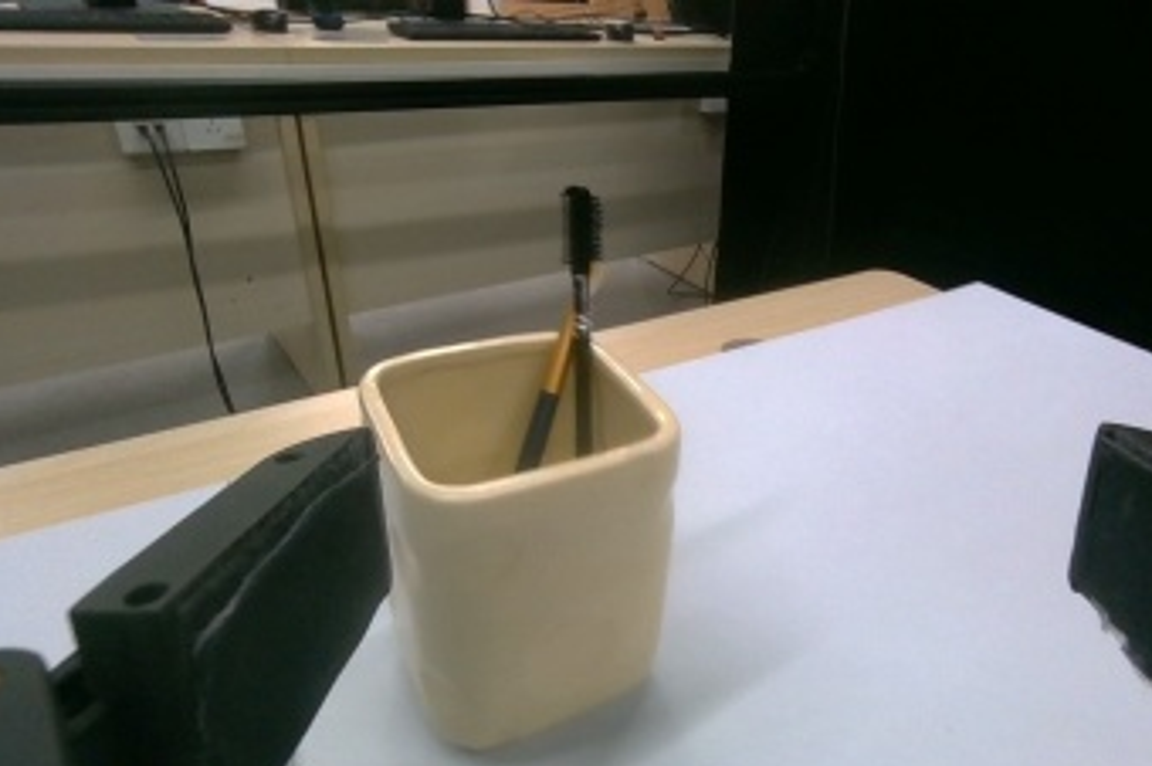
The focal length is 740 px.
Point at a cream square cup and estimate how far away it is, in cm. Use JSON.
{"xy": [530, 550], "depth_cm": 19.8}
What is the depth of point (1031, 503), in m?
0.38
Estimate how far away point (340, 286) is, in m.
1.46
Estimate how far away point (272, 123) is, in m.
1.25
